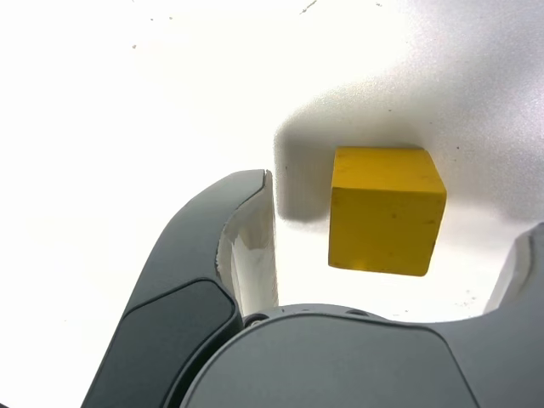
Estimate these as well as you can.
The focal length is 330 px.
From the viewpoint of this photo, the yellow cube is 11 cm away.
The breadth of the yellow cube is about 4 cm.
